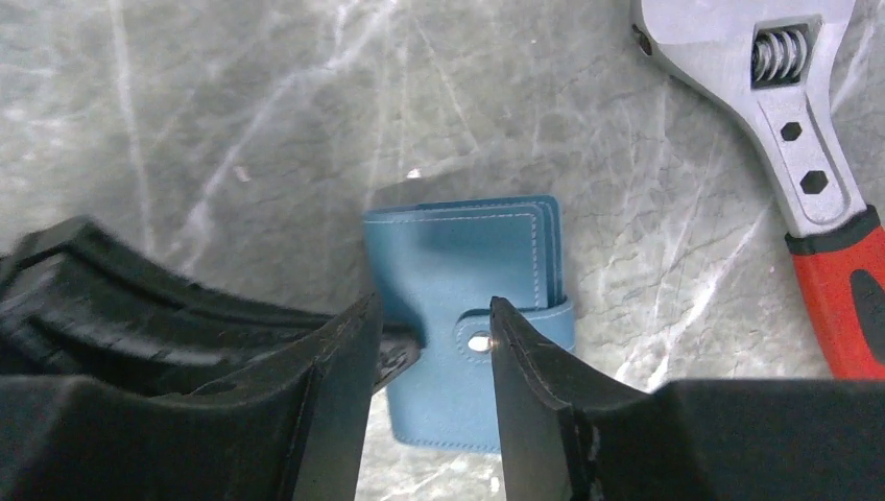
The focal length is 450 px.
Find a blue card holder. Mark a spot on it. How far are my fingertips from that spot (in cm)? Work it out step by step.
Where the fingertips would meet: pixel (433, 305), depth ≈ 14.9 cm
Blue card holder: pixel (459, 253), depth ≈ 17.5 cm
Ahead = object depth - fingertip depth = 17.5 - 14.9 = 2.6 cm
Right of the fingertips ≈ 0.9 cm
Down from the fingertips ≈ -1.7 cm
Straight-line distance = √(ahead² + right² + down²) = √(2.6² + 0.9² + (-1.7)²) = 3.2 cm
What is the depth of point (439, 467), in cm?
22.1
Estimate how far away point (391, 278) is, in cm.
18.4
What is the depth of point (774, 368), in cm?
19.0
